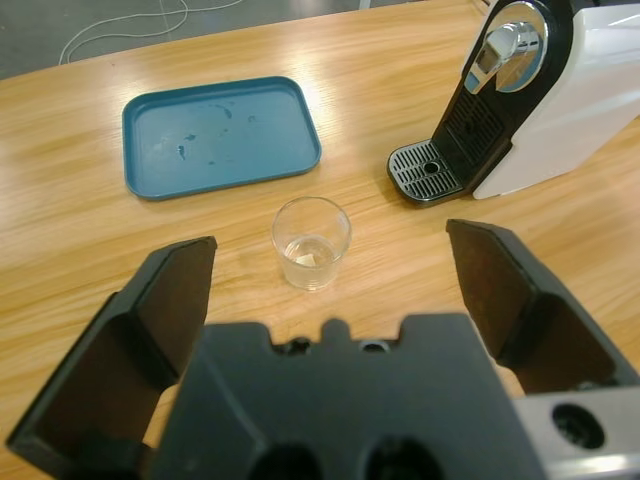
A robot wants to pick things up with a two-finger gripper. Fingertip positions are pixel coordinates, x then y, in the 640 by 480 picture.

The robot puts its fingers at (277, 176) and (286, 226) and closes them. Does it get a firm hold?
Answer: No

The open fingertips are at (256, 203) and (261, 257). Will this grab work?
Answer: No

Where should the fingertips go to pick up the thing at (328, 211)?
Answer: [[292, 196], [302, 248]]

